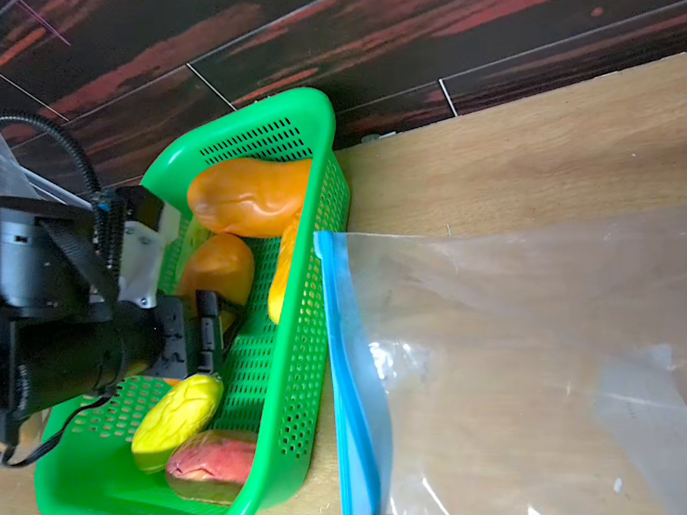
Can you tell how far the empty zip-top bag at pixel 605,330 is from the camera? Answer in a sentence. Its depth is about 27.6 centimeters.
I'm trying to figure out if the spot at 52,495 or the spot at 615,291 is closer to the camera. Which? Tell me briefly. Closer: the spot at 615,291
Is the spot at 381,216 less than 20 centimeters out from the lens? no
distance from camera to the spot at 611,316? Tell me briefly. About 27.9 centimeters from the camera.
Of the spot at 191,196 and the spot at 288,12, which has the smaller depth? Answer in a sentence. It looks like the spot at 288,12 is nearer.
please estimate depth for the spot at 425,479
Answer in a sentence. It's about 29.2 centimeters away.
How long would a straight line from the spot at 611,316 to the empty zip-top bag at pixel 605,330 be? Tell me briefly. roughly 1.0 centimeters
